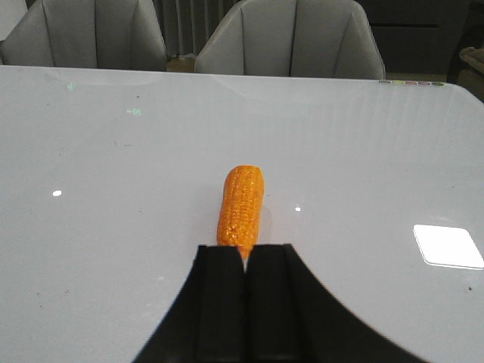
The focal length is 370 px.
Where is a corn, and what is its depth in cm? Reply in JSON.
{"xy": [239, 218], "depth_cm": 34.7}
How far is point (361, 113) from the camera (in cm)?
67.1
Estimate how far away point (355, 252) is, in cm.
36.1
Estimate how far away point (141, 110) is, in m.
0.683
